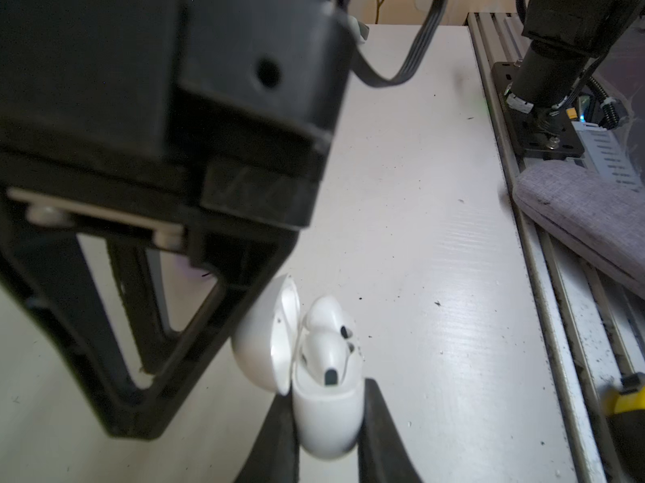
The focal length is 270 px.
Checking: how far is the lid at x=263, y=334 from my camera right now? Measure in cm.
7.8
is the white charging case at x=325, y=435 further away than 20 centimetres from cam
no
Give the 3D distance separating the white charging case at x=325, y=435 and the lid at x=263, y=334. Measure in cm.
2.9
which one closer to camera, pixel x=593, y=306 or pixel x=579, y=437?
pixel x=579, y=437
